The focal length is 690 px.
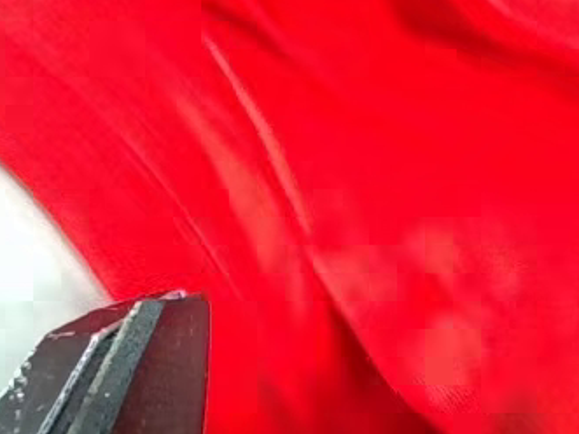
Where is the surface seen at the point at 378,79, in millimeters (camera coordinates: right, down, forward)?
(19, -29, 146)

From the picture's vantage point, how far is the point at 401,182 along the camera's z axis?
136mm

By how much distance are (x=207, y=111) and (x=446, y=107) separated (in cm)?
5.0

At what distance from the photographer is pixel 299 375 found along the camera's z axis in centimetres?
11.2

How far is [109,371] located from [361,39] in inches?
4.01

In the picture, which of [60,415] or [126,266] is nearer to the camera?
[60,415]

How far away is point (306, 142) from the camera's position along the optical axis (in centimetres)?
13.6

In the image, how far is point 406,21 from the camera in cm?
15.4

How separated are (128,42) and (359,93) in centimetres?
4.8

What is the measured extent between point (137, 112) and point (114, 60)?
0.014 meters

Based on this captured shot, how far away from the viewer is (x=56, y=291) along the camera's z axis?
0.412 feet

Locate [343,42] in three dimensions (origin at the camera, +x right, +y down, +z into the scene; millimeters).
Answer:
(12, -37, 149)

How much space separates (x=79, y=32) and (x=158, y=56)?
1.7 centimetres

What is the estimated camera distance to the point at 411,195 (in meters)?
0.135

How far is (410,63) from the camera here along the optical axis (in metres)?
0.150

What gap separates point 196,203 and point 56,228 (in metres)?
0.026

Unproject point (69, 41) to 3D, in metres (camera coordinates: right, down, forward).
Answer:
(-0.044, -0.035, 0.146)

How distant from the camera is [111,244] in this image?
0.416 feet

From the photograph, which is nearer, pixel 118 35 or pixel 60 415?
pixel 60 415

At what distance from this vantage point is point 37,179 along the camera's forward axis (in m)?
0.134
